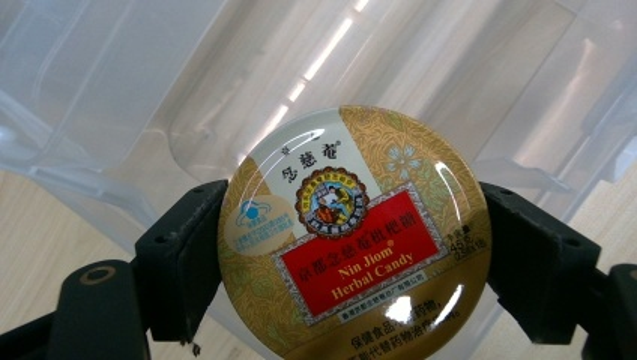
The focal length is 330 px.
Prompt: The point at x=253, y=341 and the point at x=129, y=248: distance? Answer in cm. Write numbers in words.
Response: Ten centimetres

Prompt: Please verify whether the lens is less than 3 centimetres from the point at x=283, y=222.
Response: No

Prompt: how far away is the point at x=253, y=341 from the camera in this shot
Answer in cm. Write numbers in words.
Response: Twenty-one centimetres

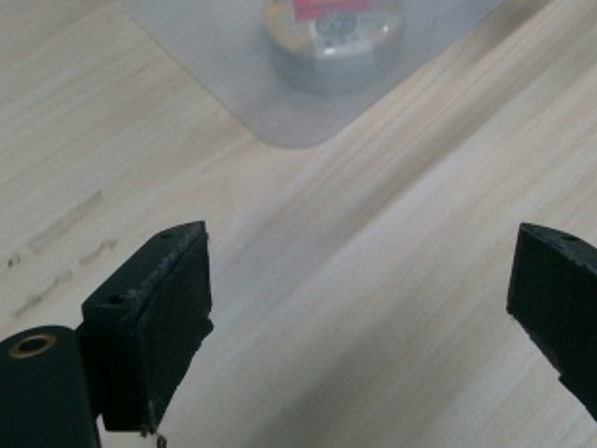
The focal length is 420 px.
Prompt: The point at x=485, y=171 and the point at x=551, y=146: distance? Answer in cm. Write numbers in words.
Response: Three centimetres

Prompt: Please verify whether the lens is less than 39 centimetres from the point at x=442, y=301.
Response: Yes

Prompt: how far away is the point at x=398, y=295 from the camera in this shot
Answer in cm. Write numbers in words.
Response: Seventeen centimetres

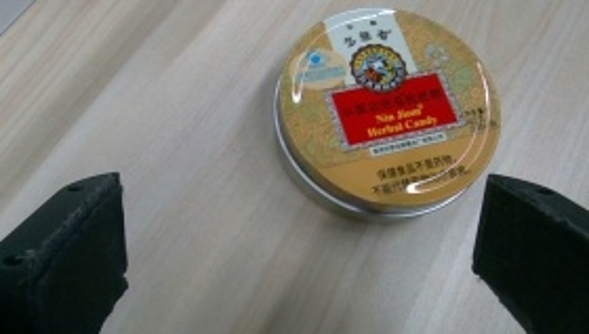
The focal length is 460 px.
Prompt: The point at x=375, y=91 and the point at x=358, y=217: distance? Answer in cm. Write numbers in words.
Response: Four centimetres

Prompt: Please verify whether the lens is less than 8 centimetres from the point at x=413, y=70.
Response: No

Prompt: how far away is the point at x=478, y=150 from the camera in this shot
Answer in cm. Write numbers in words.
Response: Fourteen centimetres

